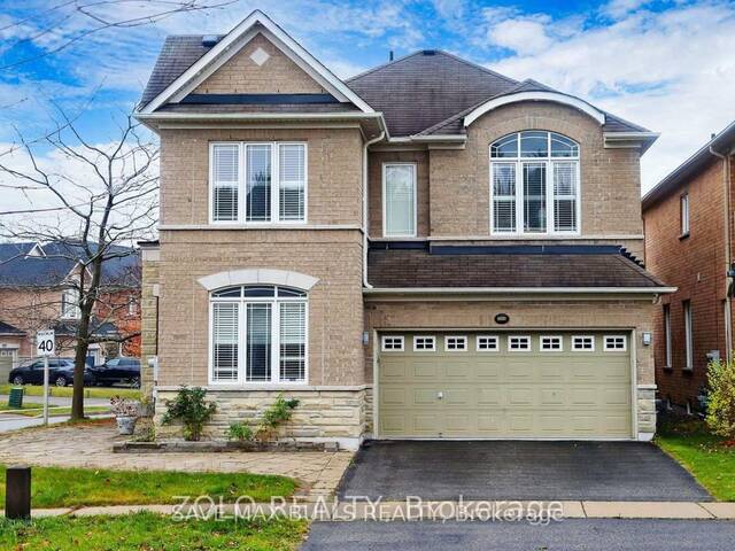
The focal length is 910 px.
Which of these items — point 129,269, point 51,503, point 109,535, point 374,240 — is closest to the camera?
point 109,535

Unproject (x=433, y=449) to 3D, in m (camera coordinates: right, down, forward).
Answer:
(1.24, 3.26, 16.98)

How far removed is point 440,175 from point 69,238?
11611 mm

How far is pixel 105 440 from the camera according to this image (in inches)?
750

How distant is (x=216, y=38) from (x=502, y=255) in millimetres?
7773

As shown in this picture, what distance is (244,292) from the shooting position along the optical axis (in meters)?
17.4

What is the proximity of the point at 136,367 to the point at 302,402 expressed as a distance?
1093 inches

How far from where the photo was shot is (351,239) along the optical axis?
56.7ft

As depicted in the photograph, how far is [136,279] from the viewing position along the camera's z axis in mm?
31703

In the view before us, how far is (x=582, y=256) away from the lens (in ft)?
63.0

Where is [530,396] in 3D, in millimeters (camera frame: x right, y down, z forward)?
(3287, 2451, 18312)

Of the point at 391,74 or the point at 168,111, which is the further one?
the point at 391,74

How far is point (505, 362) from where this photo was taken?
726 inches

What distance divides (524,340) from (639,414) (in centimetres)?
268

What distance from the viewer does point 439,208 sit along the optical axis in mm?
19656

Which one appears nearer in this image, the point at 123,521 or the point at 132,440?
the point at 123,521

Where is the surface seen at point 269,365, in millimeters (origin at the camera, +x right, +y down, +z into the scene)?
(-1866, 1713, 17203)

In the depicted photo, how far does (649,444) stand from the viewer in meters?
17.4

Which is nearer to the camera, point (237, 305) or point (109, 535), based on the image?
point (109, 535)

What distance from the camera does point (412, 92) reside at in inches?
861

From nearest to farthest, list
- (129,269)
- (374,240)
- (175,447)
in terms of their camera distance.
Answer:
(175,447)
(374,240)
(129,269)

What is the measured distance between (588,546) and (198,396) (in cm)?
906

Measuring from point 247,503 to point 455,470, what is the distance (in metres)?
4.20
